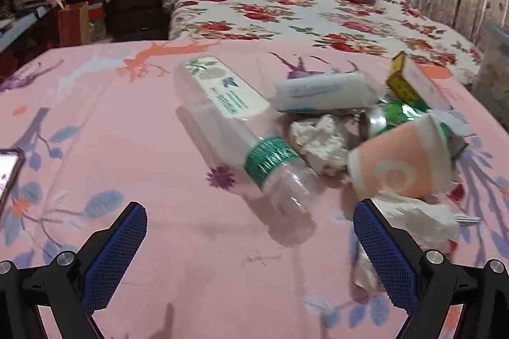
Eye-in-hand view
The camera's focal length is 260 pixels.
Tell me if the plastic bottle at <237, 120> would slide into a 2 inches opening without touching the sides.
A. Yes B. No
B
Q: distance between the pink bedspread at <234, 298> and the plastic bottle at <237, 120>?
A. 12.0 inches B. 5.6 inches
B
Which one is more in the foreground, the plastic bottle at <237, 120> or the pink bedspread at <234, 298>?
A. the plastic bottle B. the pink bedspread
B
